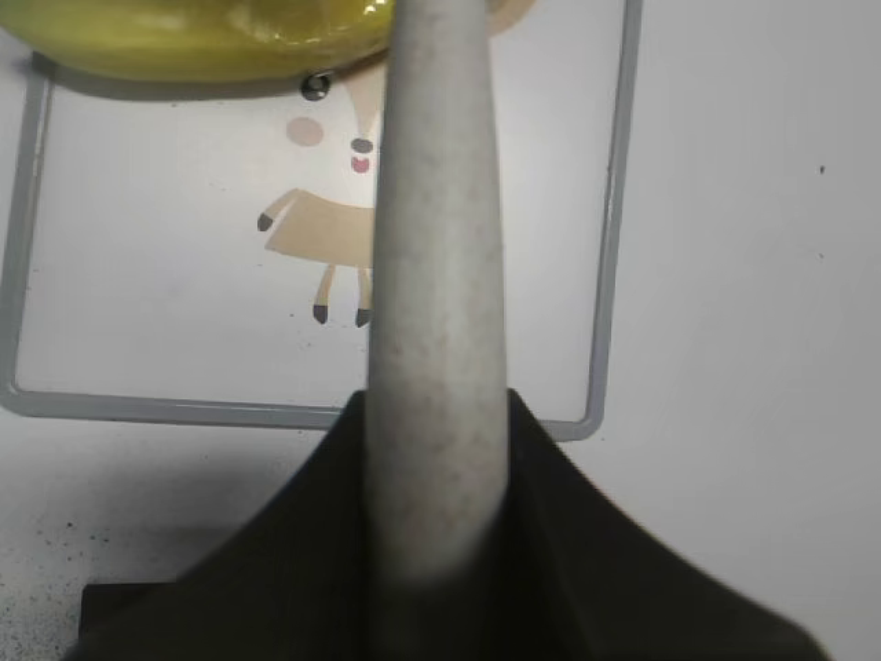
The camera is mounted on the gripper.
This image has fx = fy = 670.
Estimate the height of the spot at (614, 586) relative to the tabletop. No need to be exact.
8 inches.
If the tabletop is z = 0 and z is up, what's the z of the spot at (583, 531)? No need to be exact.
7 inches.
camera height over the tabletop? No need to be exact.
10 inches.
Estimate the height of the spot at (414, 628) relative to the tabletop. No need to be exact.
7 inches.
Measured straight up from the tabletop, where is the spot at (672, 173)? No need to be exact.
0 inches.
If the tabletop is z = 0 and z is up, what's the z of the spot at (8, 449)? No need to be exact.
0 inches.
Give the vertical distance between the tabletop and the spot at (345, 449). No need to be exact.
6 inches.
